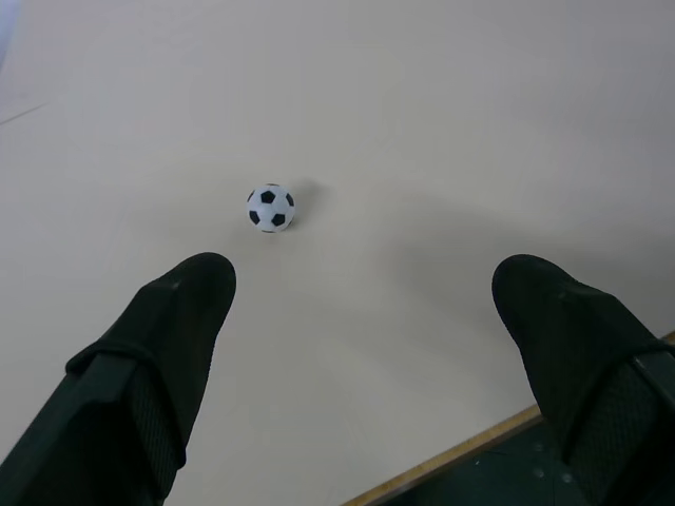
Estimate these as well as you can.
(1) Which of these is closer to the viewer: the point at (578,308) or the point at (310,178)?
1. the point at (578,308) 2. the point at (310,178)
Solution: 1
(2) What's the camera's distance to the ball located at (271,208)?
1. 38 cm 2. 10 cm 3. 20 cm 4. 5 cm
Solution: 3
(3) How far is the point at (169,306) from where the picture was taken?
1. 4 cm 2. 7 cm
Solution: 2
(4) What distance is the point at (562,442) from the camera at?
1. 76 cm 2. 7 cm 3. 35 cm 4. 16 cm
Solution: 2
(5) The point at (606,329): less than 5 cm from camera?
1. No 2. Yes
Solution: 1
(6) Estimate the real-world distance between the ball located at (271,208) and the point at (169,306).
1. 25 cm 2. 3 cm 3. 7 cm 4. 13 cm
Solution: 4
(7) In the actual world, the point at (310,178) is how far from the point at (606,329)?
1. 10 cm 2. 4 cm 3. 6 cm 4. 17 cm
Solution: 4
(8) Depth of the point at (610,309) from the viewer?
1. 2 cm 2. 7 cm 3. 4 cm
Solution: 2
